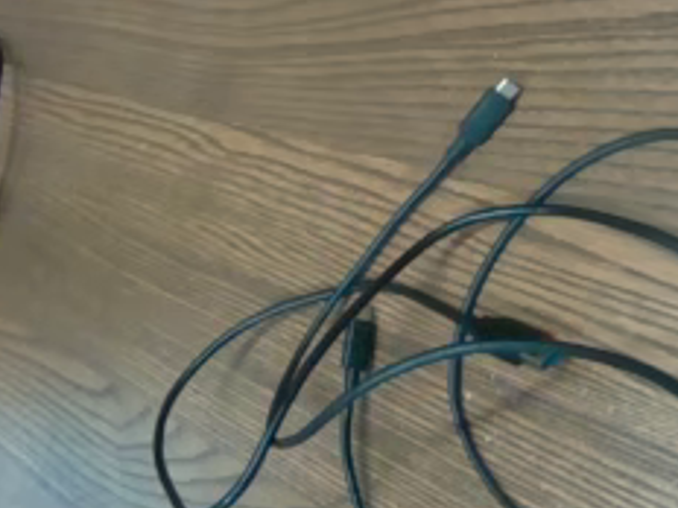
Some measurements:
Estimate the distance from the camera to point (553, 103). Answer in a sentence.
Relative to the camera, point (553, 103) sits at a depth of 38.2 cm.

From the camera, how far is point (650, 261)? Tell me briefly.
The picture puts point (650, 261) at a depth of 34.4 cm.

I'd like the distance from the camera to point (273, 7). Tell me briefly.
The range from the camera to point (273, 7) is 50.8 cm.

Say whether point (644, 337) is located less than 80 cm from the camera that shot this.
yes

